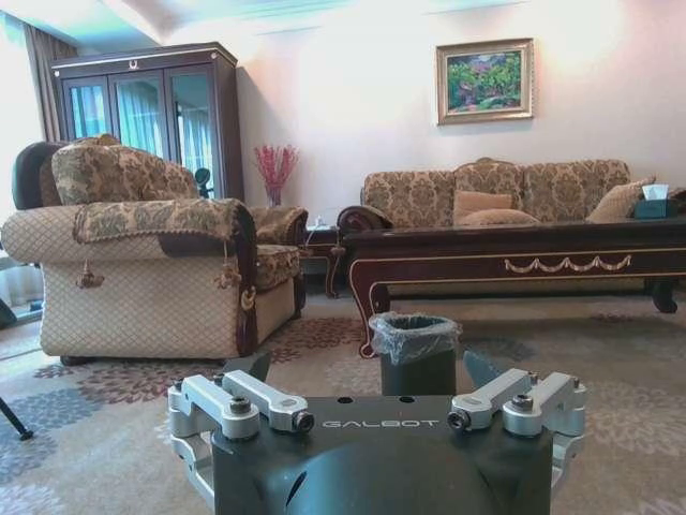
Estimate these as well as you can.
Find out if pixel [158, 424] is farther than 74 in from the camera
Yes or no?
no
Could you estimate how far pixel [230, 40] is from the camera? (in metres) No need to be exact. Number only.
3.90
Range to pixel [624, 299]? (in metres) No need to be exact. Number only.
2.60
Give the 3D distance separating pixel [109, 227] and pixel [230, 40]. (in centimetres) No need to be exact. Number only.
306
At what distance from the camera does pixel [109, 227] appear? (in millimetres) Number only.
1532
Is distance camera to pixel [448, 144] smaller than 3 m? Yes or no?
no
